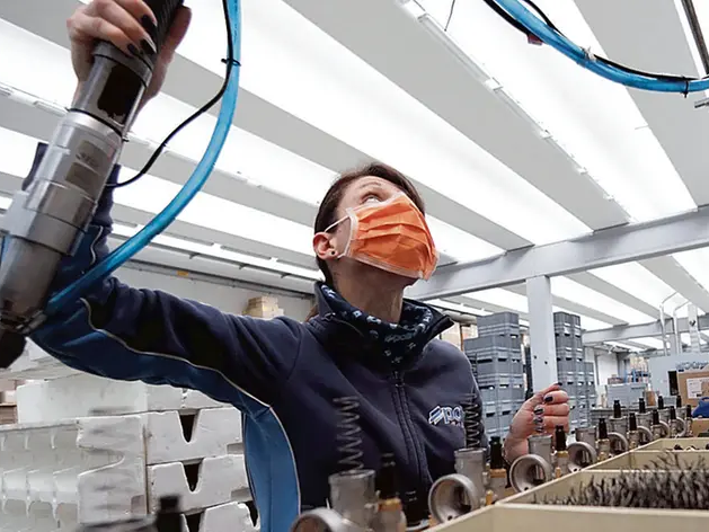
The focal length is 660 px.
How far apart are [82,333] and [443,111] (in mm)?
2974

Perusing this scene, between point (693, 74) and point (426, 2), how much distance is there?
1535mm

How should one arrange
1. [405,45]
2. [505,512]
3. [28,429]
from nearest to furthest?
[505,512]
[28,429]
[405,45]

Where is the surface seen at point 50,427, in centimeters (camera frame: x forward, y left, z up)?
(224, 105, -56)

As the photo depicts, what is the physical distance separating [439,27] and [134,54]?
2.43 m

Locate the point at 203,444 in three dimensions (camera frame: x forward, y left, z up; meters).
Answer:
(2.55, 0.59, -0.69)

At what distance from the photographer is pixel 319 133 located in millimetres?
3602

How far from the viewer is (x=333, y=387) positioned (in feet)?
3.49

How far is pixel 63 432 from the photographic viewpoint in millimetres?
2228

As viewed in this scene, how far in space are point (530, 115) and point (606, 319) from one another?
824cm

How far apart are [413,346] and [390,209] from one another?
0.26 metres

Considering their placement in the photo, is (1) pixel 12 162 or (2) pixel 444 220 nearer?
(1) pixel 12 162

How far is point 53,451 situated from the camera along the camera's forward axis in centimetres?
244

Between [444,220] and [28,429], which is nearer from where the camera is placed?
[28,429]

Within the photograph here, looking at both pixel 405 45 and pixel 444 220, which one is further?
pixel 444 220

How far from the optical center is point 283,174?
4360 millimetres

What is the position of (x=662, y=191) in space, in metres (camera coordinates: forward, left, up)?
(5.27, -2.42, 0.59)

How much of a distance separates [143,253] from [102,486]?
3.89 meters

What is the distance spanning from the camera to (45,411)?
260cm

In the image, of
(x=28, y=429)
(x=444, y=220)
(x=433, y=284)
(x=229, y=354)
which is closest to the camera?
(x=229, y=354)

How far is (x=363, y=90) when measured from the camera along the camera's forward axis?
11.1 feet

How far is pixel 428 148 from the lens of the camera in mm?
4119

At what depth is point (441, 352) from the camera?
51.8 inches
